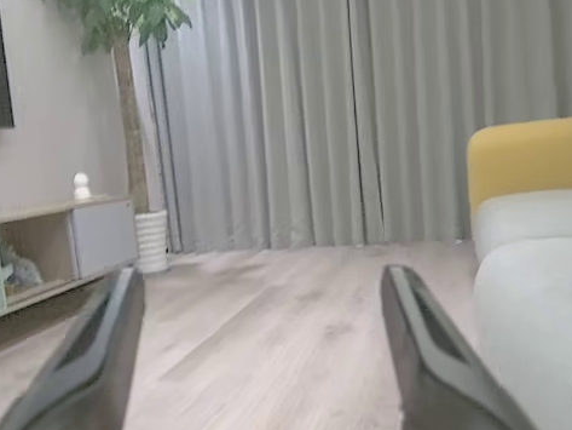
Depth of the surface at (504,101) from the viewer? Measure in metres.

3.58 meters.

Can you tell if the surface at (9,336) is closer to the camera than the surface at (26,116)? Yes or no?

Yes.

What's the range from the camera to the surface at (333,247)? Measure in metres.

3.84 meters.

